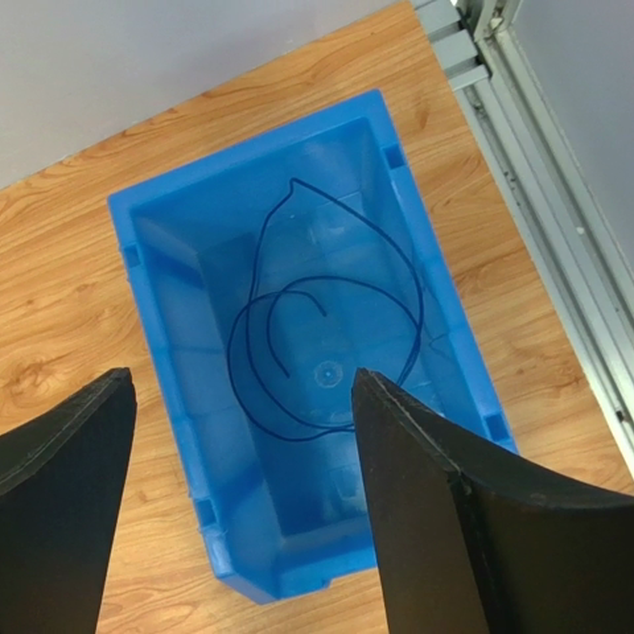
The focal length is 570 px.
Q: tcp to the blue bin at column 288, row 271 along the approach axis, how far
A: 0.192 m along the approach axis.
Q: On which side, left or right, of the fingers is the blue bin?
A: I'd say right.
